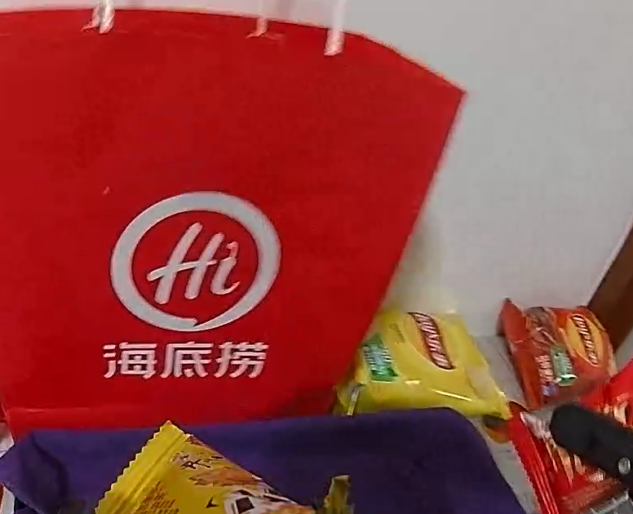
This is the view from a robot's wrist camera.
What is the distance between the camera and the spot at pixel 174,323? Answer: 260 millimetres or so.
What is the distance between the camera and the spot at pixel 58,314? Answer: 230 millimetres or so.
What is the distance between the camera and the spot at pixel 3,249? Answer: 198 millimetres or so.
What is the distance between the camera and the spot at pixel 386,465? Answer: 350 millimetres or so.
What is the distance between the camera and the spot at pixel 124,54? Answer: 175 millimetres or so.
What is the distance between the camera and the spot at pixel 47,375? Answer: 249 millimetres or so.
